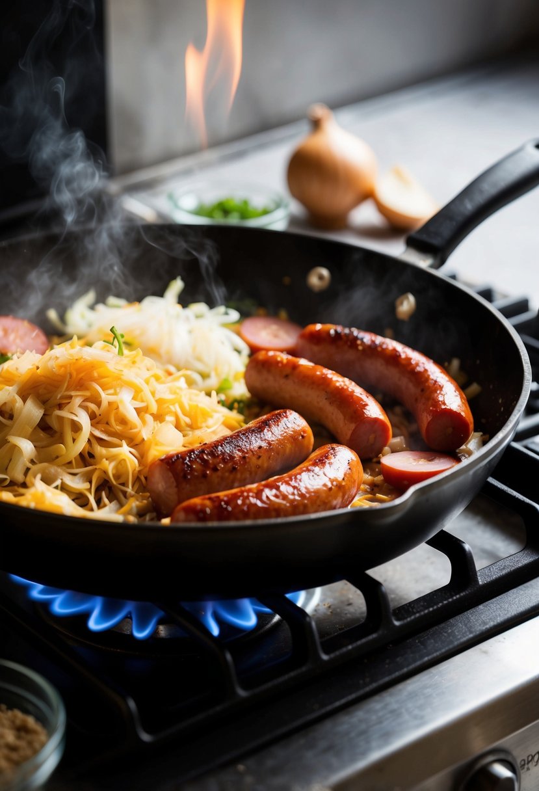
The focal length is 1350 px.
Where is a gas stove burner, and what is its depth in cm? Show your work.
Location: (151, 615)
Opposite edges: (10, 577), (313, 606)
Span in the image = √((313 - 10)² + (606 - 577)²) = 304 px
Real span ≈ 15.5 cm
Distance = focal length · real span / span in the image = 1350 · 15.5 / 304 = 68.8 cm
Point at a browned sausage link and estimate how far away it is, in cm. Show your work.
Location: (285, 492)
Opposite edges: (171, 520), (362, 469)
Span in the image = √((362 - 171)² + (520 - 469)²) = 198 px
Real span ≈ 9.7 cm
Distance = focal length · real span / span in the image = 1350 · 9.7 / 198 = 66.1 cm
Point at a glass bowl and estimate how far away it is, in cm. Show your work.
Location: (233, 194)
Opposite edges: (168, 200), (289, 209)
Span in the image = √((289 - 168)² + (209 - 200)²) = 121 px
Real span ≈ 9.3 cm
Distance = focal length · real span / span in the image = 1350 · 9.3 / 121 = 103.8 cm
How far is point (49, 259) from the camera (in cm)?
89.1
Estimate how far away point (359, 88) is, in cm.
126.2
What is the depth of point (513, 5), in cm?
135.5
